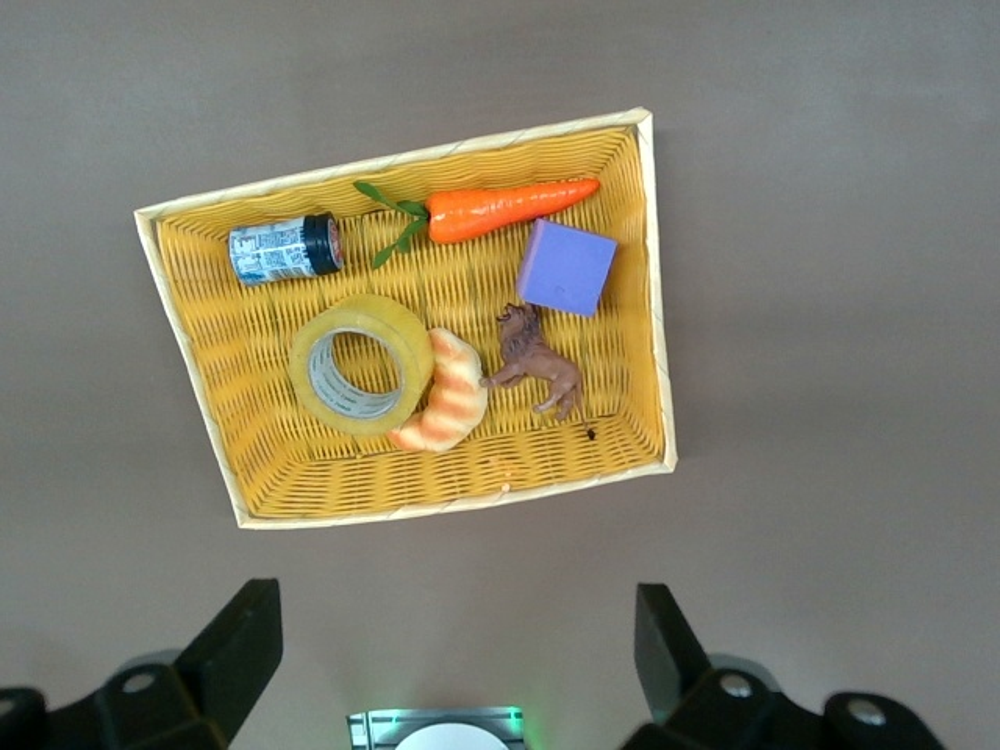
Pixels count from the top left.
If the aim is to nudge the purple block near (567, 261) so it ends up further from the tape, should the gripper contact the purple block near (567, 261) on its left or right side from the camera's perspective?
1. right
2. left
2
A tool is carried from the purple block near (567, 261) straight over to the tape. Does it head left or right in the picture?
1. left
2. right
1
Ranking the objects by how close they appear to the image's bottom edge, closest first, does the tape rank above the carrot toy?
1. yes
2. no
1
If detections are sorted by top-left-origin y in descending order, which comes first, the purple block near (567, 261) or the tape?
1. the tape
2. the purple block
1
